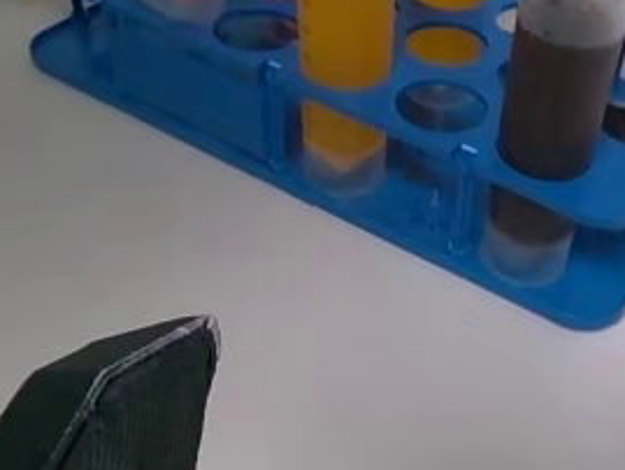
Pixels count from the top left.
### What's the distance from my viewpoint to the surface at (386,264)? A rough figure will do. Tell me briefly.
The distance from the camera to the surface at (386,264) is 285 mm.

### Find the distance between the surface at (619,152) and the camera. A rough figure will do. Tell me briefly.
In camera coordinates, the surface at (619,152) has a depth of 255 mm.

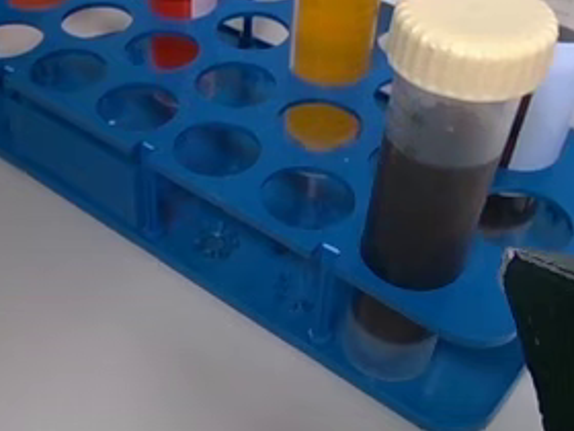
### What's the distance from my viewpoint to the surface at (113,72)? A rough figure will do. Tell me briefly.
The distance from the camera to the surface at (113,72) is 282 mm.

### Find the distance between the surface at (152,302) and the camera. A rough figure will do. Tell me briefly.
In camera coordinates, the surface at (152,302) has a depth of 265 mm.

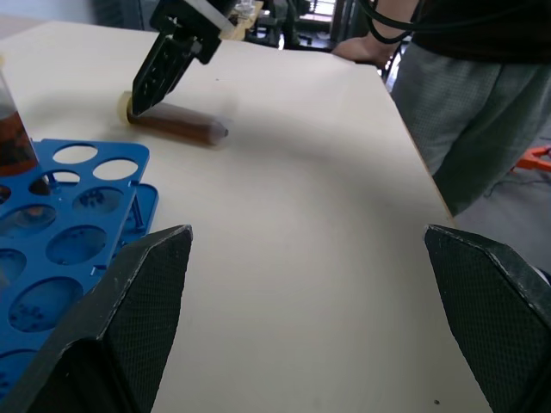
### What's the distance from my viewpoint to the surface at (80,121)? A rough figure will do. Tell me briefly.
The distance from the camera to the surface at (80,121) is 350 mm.

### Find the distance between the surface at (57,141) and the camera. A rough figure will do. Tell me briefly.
In camera coordinates, the surface at (57,141) has a depth of 243 mm.

